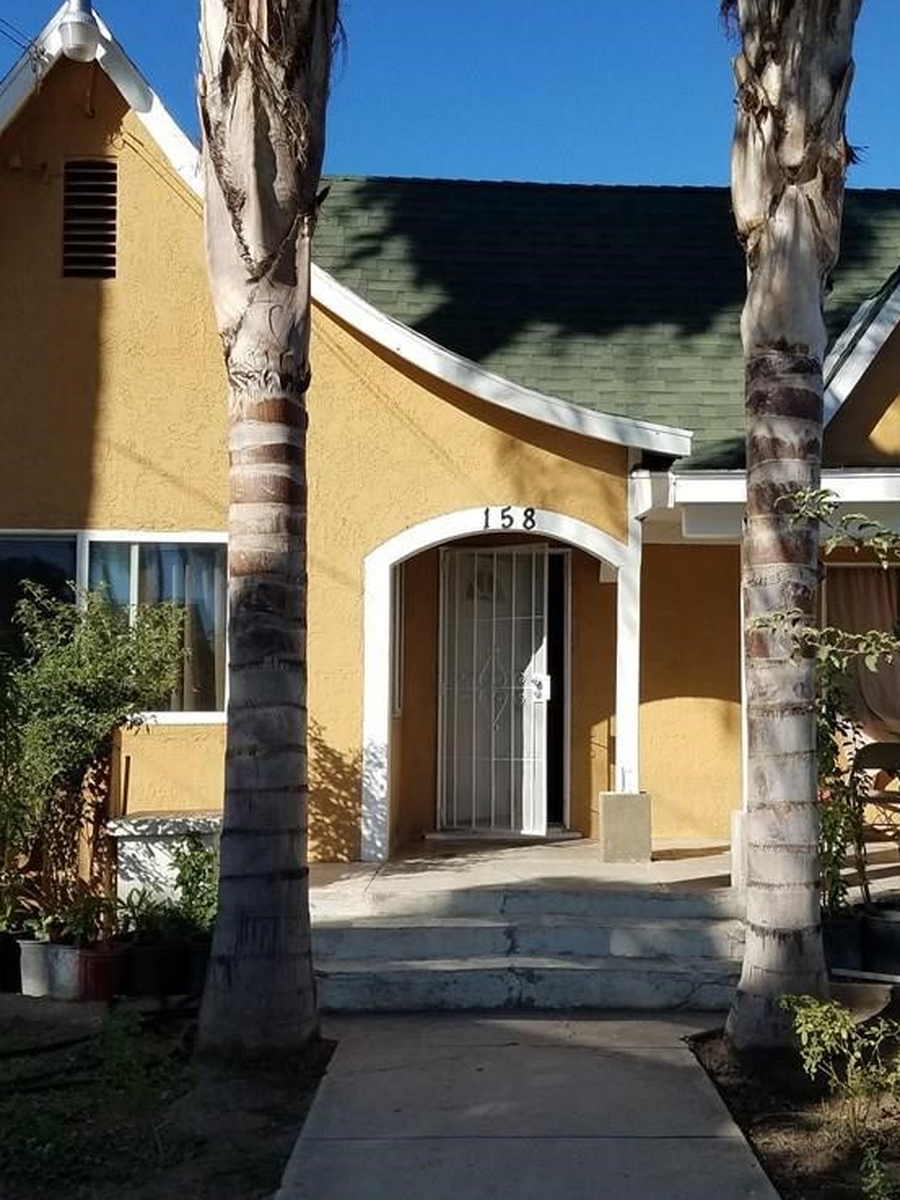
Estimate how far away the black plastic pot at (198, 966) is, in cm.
804.7
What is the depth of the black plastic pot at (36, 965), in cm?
825.8
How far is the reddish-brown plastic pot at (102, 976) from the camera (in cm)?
809.4
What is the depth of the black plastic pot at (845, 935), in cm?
848.4
